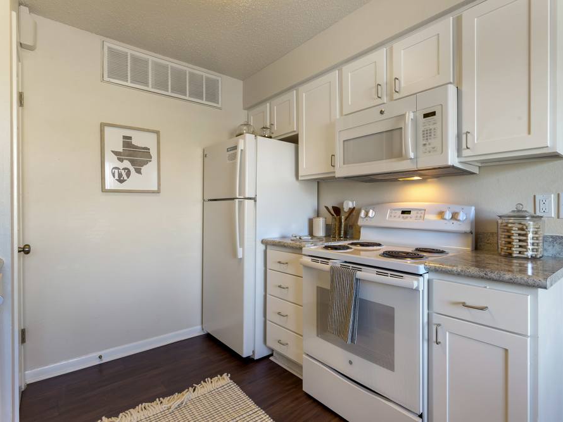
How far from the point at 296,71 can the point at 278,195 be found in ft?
3.43

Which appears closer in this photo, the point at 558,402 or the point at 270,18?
the point at 558,402

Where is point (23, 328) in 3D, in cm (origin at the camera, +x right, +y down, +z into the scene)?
(-173, 80, 212)

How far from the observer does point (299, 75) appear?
2.49 m

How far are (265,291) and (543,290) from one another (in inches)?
69.8

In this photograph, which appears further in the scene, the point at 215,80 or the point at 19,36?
the point at 215,80

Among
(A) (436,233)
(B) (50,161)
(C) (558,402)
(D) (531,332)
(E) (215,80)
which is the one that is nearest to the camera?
(D) (531,332)

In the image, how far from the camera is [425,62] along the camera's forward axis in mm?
1660

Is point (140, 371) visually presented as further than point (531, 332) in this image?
Yes

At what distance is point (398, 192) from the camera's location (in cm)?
213

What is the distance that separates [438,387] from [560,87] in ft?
4.67

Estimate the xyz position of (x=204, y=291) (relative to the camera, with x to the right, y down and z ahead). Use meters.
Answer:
(-0.70, 0.74, 2.83)

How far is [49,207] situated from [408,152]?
241 centimetres

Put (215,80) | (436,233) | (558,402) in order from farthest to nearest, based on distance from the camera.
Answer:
(215,80)
(436,233)
(558,402)

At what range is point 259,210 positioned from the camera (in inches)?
93.2

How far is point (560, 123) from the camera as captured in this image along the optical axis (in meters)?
1.28

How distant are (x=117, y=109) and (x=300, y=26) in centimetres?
157

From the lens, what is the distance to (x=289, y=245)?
2.11 metres

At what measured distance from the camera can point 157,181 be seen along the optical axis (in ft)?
8.62

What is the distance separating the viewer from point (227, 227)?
2.50 meters

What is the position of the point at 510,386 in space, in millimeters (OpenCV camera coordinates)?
(842, 643, 1069)

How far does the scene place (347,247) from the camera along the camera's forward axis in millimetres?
1885

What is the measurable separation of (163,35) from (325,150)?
60.3 inches
